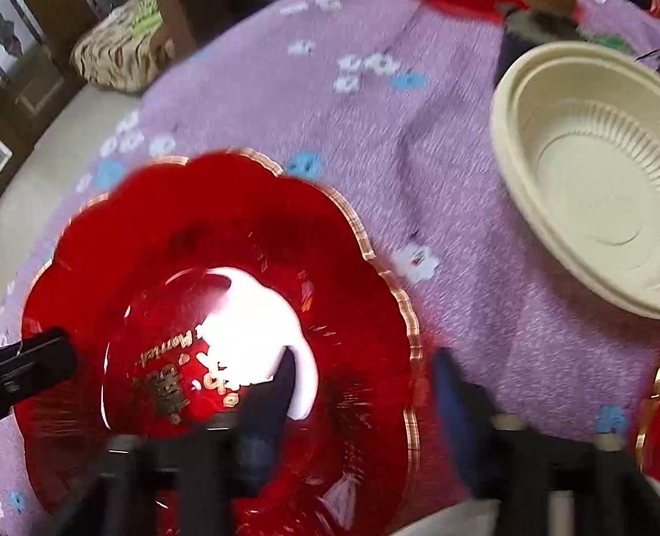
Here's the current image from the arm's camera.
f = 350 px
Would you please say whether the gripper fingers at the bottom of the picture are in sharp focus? No, the gripper fingers at the bottom look blurry.
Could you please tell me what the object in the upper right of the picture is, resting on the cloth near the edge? It is a cream-colored bowl with a ridged inside.
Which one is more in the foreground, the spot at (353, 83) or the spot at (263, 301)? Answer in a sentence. Comparing how far the spot at (353, 83) and the spot at (263, 301) are from the camera, the nearer is the spot at (263, 301).
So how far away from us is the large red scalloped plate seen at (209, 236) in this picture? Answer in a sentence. From where the picture was taken, the large red scalloped plate seen at (209, 236) is about 0.163 m away.
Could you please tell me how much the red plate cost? Can't tell from the photo.
